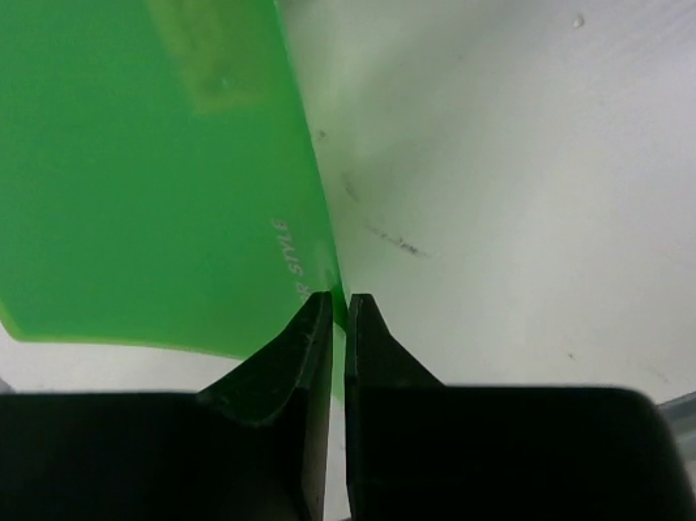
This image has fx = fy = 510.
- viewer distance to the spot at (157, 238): 18.8 centimetres
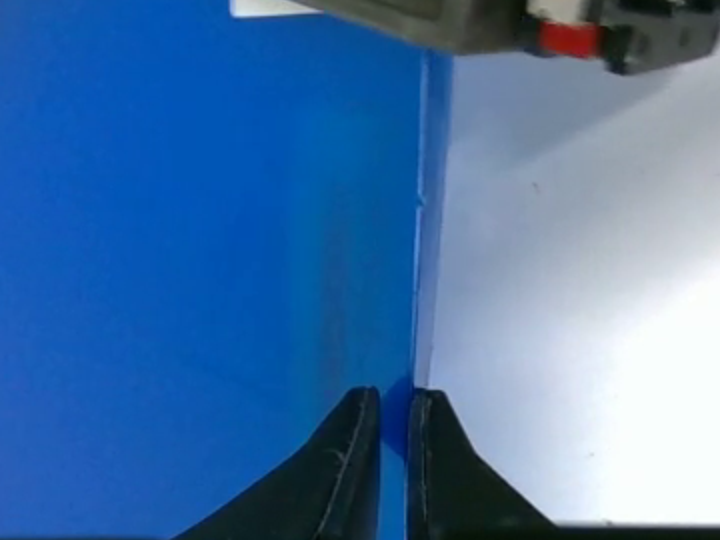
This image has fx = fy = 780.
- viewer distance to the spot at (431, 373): 22.1 centimetres
